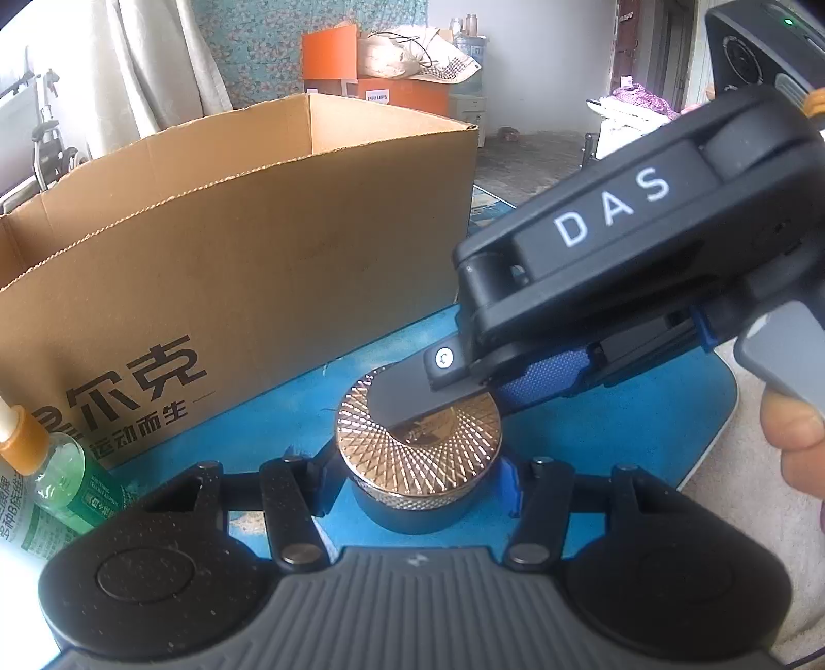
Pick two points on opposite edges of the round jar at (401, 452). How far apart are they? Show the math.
Physical size ≈ 4.9 cm
Opposite edges: (335, 436), (487, 473)
Size in the image = √((487 − 335)² + (473 − 436)²) = 156 px
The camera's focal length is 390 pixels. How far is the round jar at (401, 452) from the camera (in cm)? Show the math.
Depth = focal length × physical size ÷ size in the image = 390 × 4.9 ÷ 156 = 12.3 cm
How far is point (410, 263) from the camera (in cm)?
19.9
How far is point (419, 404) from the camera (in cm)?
10.8
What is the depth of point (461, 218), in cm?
20.0
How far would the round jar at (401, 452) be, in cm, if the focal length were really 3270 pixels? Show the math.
Depth = focal length × physical size ÷ size in the image = 3270 × 4.9 ÷ 156 = 102.7 cm
